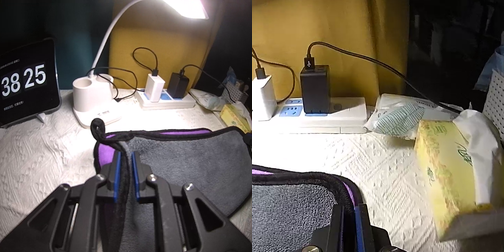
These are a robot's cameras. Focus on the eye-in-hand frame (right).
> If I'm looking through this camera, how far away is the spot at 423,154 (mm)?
224 mm.
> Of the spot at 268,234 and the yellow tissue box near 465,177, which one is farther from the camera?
The yellow tissue box near 465,177.
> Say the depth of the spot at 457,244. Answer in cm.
18.5 cm.
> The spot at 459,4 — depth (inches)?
12.0 in.
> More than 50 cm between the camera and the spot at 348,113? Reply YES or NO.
NO.
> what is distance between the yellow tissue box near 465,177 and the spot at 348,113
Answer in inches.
8.2 in.
